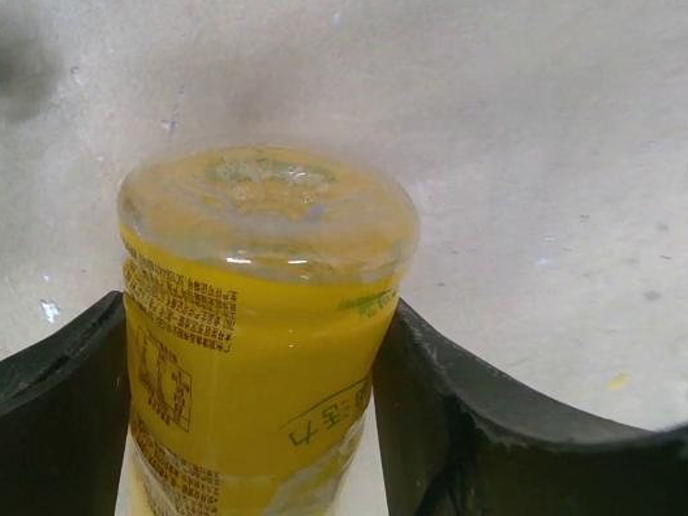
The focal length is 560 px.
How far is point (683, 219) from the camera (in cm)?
21.7
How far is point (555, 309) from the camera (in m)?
0.222
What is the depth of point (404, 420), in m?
0.106
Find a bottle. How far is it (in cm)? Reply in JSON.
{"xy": [295, 334], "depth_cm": 10.8}
